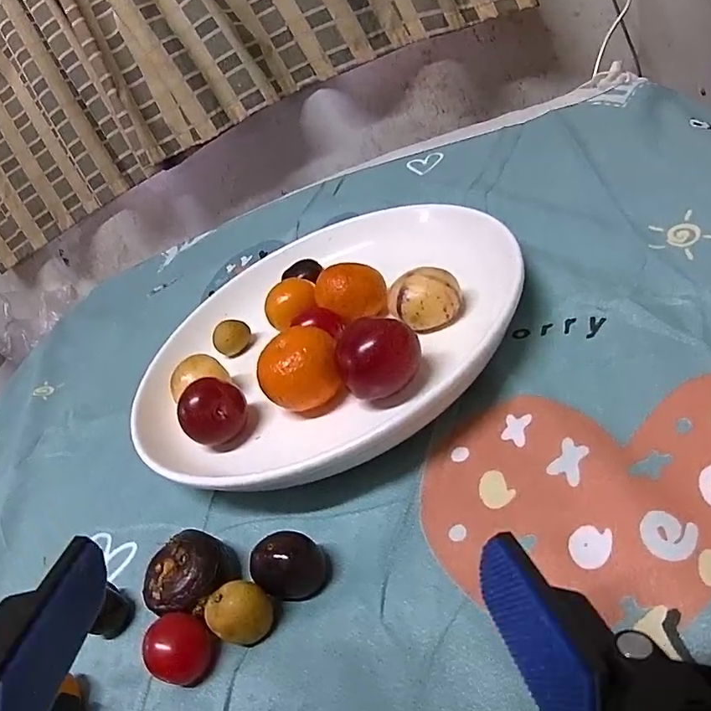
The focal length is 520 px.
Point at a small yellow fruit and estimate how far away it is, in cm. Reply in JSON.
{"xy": [421, 298], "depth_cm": 26.5}
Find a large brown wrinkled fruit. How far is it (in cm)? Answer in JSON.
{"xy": [193, 563], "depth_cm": 21.3}
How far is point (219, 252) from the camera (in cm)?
57.6
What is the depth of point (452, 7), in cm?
64.7
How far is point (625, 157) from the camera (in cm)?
30.2
